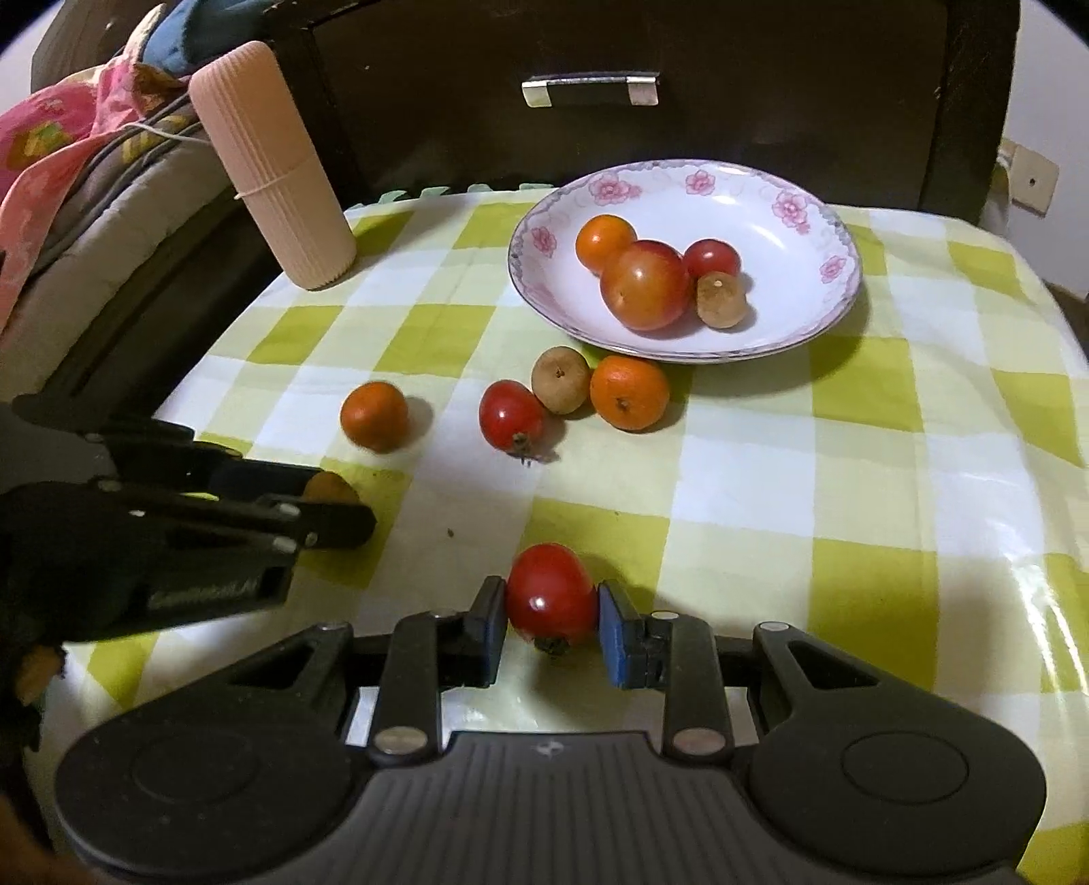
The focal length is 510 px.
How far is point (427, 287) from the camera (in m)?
0.303
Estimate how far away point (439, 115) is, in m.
0.319
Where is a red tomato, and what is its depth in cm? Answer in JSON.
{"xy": [550, 588], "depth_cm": 13.7}
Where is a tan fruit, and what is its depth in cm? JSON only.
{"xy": [561, 373], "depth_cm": 21.3}
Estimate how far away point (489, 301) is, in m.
0.284
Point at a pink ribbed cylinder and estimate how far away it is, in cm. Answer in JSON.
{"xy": [239, 97], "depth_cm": 19.3}
